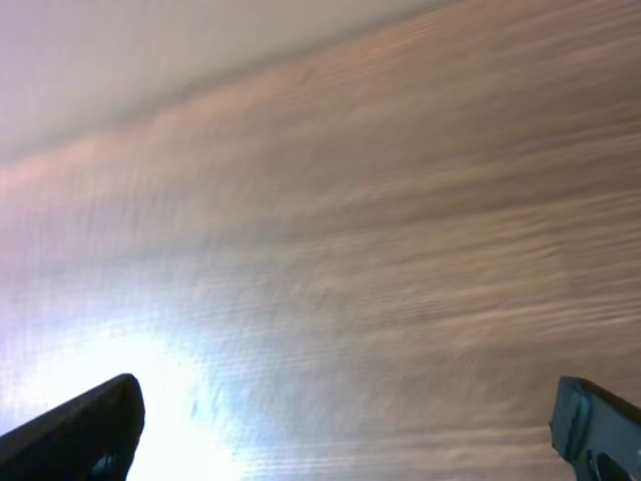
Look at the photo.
What's the distance from my viewpoint to the spot at (x=246, y=245) in inches? No need to be exact. Tell me briefly. Maybe 9 in.
Give the depth of the spot at (x=208, y=110) relative to the camera. [inches] No need to be exact. Tell me briefly. Looks like 11 in.
Give the depth of the spot at (x=257, y=365) relative to the camera. [inches] No need to be exact. Answer in a sentence. I'd estimate 8 in.
Which one is deeper in the image, the spot at (x=405, y=342) or the spot at (x=522, y=454)? Answer in a sentence. It would be the spot at (x=405, y=342).
How far away from the viewer does the spot at (x=485, y=234) sit in inches? No need to be exact. Tell me briefly. Around 7 in.
